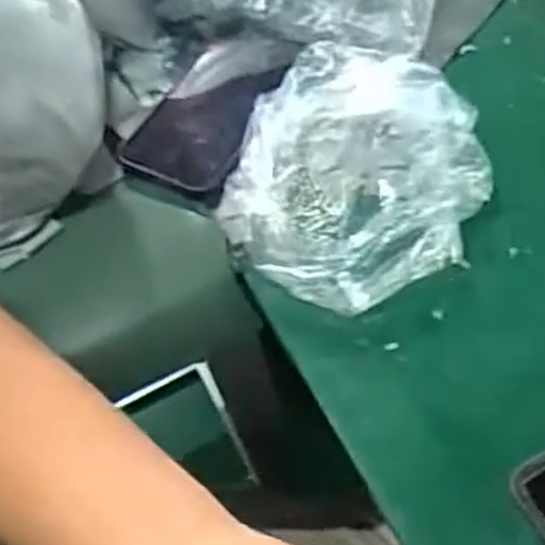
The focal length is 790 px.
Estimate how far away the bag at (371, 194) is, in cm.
47.7
